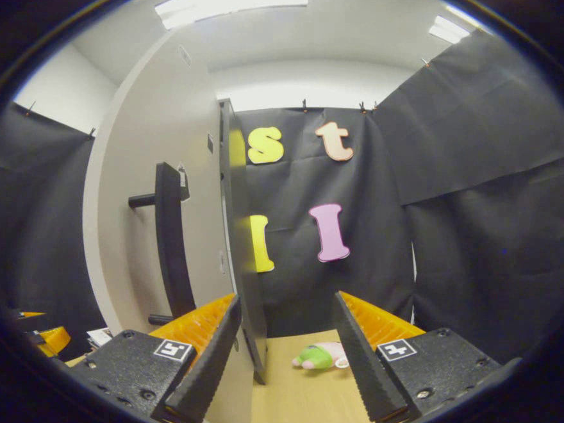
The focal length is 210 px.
Input: Depth order question: does the door at [142, 199] come after point [425, 127] going away from the camera?
A) Yes B) No
Output: B
Input: i need the depth for point [395, 143]
A) 7.5 inches B) 34.8 inches C) 16.2 inches D) 3.5 inches
Output: B
Input: hey which is further back, point [243, 116] or point [277, 285]
A) point [243, 116] B) point [277, 285]
Output: A
